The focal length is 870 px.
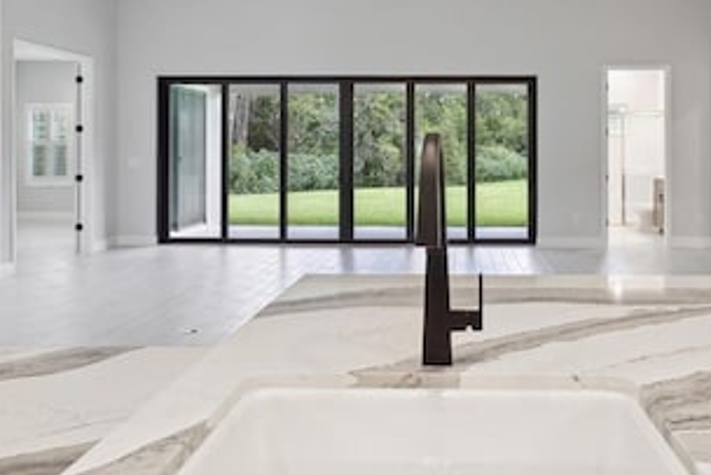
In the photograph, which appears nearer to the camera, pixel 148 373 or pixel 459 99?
pixel 148 373

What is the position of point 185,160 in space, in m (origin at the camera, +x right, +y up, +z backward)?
(-2.03, 0.95, -10.57)

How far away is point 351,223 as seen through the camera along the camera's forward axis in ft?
33.9

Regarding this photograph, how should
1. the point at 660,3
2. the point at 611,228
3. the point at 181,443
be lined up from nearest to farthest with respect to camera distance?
the point at 181,443
the point at 660,3
the point at 611,228

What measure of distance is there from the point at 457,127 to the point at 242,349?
900 cm

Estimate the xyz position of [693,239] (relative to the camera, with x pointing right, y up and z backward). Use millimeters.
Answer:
(3927, -24, -9914)

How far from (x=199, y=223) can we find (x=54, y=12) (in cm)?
305

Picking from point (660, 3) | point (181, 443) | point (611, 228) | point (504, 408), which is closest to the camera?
point (181, 443)

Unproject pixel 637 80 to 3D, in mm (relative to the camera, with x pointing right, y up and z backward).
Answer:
(4130, 2292, -12331)

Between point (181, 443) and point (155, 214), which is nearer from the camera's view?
point (181, 443)

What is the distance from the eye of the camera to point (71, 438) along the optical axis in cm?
106

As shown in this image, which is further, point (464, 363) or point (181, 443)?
point (464, 363)

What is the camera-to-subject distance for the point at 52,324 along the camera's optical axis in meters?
5.91

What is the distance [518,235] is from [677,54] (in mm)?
2805

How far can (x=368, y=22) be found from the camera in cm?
1002

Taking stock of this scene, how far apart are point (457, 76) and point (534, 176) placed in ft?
4.87

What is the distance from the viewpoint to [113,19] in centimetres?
1029

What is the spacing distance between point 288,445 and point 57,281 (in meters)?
7.02

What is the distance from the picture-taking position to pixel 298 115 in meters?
10.2

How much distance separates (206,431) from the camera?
3.28ft

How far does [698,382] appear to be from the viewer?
3.69 ft

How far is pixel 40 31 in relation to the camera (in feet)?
27.9

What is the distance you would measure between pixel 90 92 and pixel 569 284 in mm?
8824
